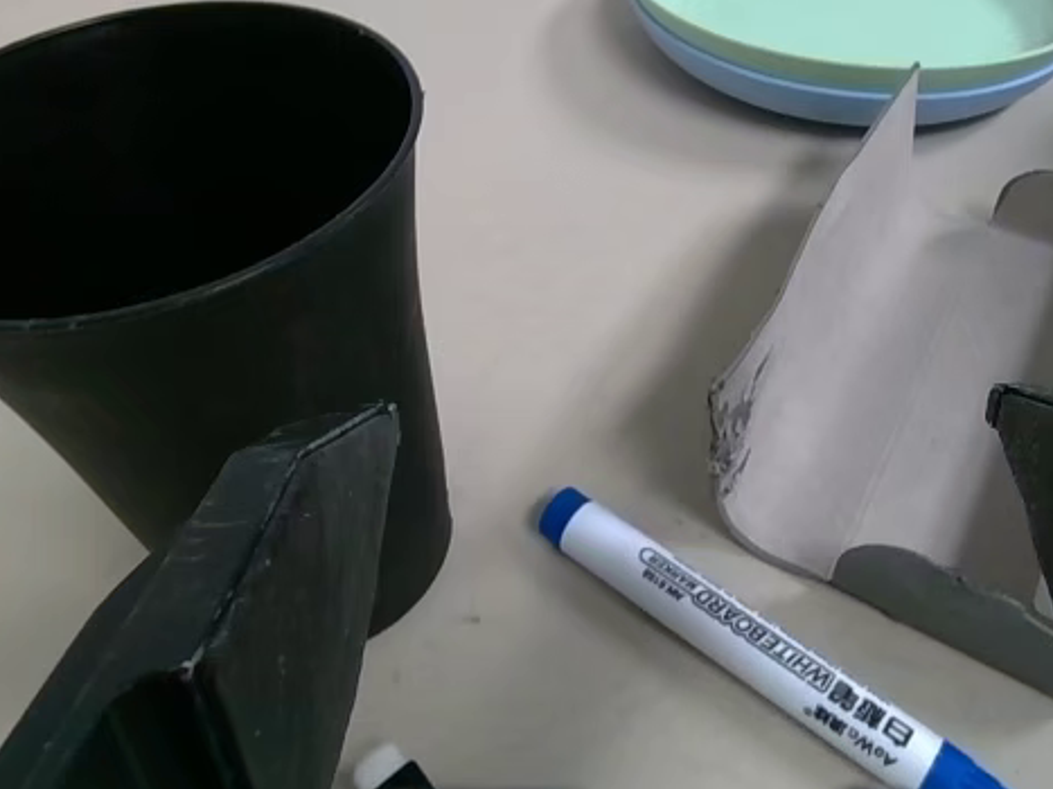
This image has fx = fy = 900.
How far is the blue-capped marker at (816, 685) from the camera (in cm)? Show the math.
True span ≈ 1.4 cm
Edges: (793, 720), (831, 665)
Span in pixels = √((831 − 793)² + (720 − 665)²) = 67 px
Depth = focal length × true span / span in pixels = 900 × 1.4 / 67 = 18.8 cm
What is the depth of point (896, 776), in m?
0.172
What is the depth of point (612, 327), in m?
0.266
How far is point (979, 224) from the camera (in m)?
0.294
